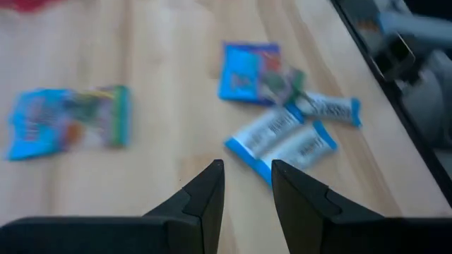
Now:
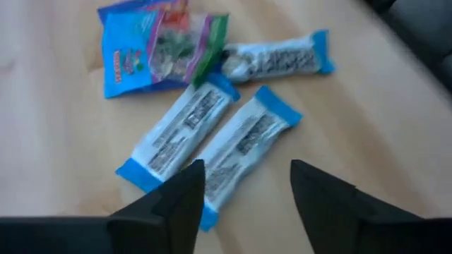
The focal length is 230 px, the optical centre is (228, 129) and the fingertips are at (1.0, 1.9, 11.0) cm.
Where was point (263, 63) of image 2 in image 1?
[321, 107]
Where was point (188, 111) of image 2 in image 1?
[272, 121]
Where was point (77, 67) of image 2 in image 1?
[201, 72]
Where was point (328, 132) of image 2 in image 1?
[351, 161]
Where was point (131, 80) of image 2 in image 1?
[241, 93]
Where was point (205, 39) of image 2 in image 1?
[291, 83]
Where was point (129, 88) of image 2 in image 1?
[239, 97]
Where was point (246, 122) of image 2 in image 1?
[306, 138]
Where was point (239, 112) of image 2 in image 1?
[303, 131]
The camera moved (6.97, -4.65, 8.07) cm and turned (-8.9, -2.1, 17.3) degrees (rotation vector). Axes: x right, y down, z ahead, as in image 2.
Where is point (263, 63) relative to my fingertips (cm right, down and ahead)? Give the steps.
In image 1: (321, 107)
Lens distortion: small
With the camera's turn undone = (321, 107) rotated by (8.9, 2.1, -17.3) degrees = (318, 40)
Shift in x = 318 − 263 = 55 px
Pixels from centre = 318 − 228 = 90 px
Depth = (focal length × move right − pixels from centre × move ahead) ÷ shift = (230 × 6.97 − 90 × 8.07) ÷ 55 = (1603.1 − 726.3) ÷ 55 = 876.8 ÷ 55 = 15.9 cm
Right of the camera = (x − centre x) × depth ÷ focal length = (263 − 228) × 15.9 ÷ 230 = 2.4 cm
Down from the camera = (y − centre y) × depth ÷ focal length = (63 − 129) × 15.9 ÷ 230 = -4.6 cm
Offset = (right, down, depth) − fingertips = (2.4, -4.6, 15.9) − (1.0, 1.9, 11.0) = (1.4, -6.5, 4.9) cm
Would closing now pinch that exact spot? no
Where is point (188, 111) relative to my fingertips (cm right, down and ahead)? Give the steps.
In image 1: (272, 121)
Lens distortion: small
With the camera's turn undone = (272, 121) rotated by (8.9, 2.1, -17.3) degrees = (272, 71)
Shift in x = 272 − 188 = 84 px
Pixels from centre = 272 − 228 = 44 px
Depth = (focal length × move right − pixels from centre × move ahead) ÷ shift = (230 × 6.97 − 44 × 8.07) ÷ 84 = (1603.1 − 355.08) ÷ 84 = 1248.02 ÷ 84 = 14.9 cm
Right of the camera = (x − centre x) × depth ÷ focal length = (188 − 228) × 14.9 ÷ 230 = -2.6 cm
Down from the camera = (y − centre y) × depth ÷ focal length = (111 − 129) × 14.9 ÷ 230 = -1.2 cm
Offset = (right, down, depth) − fingertips = (-2.6, -1.2, 14.9) − (1.0, 1.9, 11.0) = (-3.6, -3.1, 3.9) cm
Would closing now pinch that exact spot? no
